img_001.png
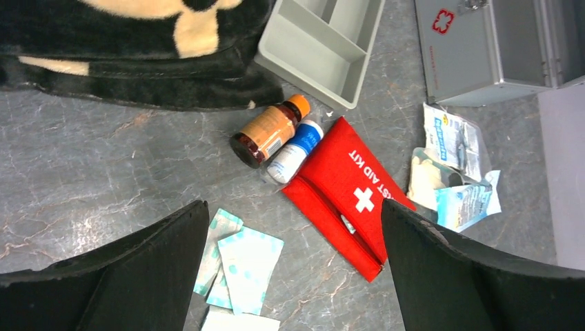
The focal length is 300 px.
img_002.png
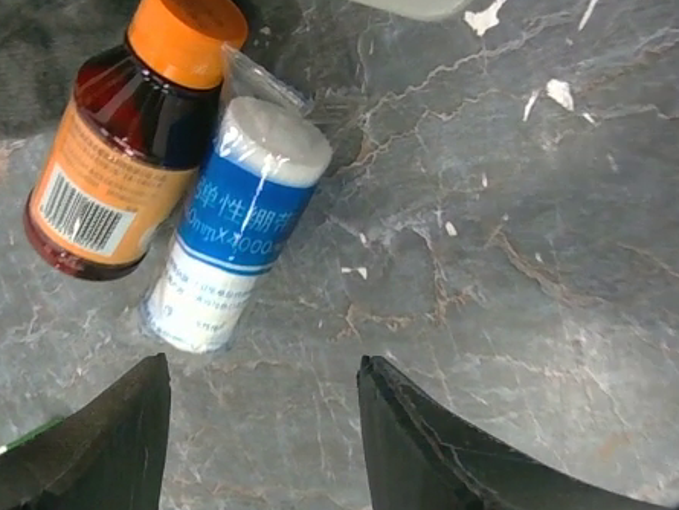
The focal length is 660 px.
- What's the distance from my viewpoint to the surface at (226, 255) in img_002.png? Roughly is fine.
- Depth: 185 millimeters.
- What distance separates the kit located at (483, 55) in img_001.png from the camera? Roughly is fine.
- 413 millimeters.
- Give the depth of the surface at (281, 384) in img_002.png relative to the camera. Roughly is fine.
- 228 millimeters or so.
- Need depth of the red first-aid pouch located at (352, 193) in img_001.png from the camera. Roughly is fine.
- Maybe 386 millimeters.
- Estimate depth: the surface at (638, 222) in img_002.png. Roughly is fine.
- That's 153 millimeters.
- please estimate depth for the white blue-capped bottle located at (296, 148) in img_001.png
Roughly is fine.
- 347 millimeters from the camera.
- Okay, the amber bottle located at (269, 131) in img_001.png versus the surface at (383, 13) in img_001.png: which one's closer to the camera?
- The amber bottle located at (269, 131) in img_001.png, I think.
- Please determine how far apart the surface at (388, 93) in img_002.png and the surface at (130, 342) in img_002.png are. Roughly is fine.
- Estimated: 160 millimeters.
